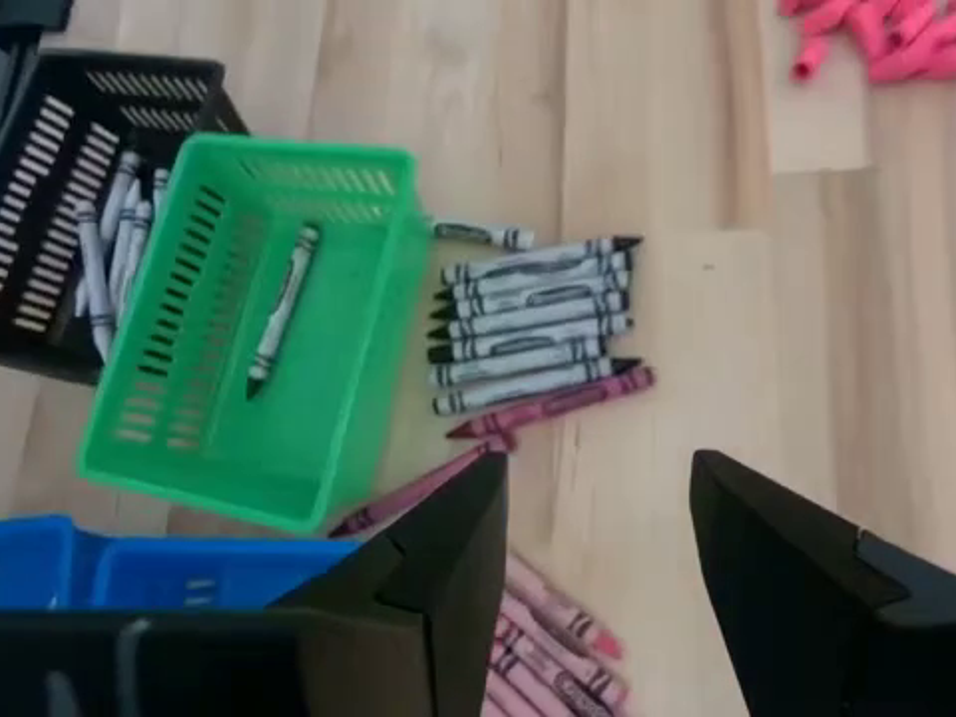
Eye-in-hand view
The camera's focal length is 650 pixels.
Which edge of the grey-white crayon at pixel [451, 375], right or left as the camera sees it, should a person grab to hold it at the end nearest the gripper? Right.
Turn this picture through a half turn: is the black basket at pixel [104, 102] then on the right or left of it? Right.
